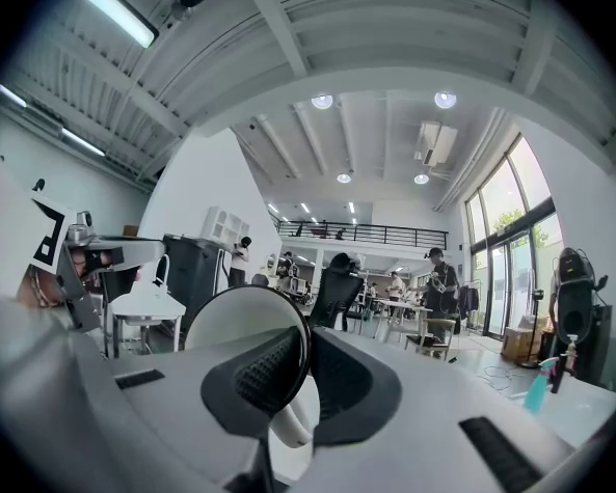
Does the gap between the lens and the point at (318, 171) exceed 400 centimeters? yep
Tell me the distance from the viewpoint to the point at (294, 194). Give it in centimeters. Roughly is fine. About 750 centimeters.
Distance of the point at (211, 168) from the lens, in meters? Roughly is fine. It's roughly 2.47 meters from the lens.
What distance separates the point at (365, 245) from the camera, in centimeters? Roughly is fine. Close to 603 centimeters.
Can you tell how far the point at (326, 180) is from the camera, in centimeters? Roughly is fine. Around 727 centimeters.
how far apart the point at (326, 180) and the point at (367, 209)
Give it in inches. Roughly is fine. The distance is about 95 inches.
